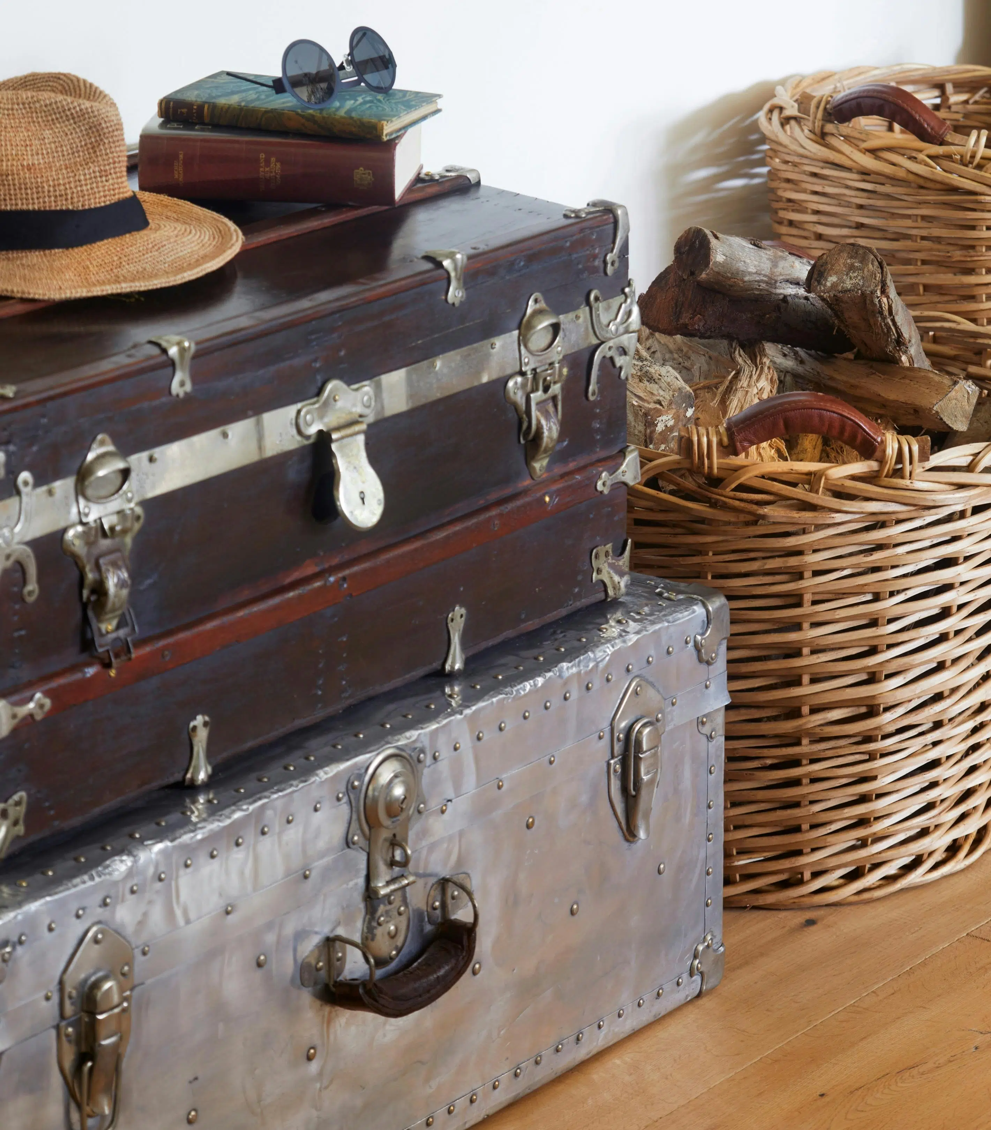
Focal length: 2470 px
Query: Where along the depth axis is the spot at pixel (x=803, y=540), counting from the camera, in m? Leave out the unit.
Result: 2.004
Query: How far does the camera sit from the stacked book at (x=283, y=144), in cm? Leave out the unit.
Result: 183.7
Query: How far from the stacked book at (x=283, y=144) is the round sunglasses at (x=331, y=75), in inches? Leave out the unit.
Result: 2.5
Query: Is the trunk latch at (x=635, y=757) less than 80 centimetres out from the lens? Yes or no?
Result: no
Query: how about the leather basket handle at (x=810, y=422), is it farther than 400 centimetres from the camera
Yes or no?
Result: no
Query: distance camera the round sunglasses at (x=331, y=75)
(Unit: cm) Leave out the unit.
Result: 182.7
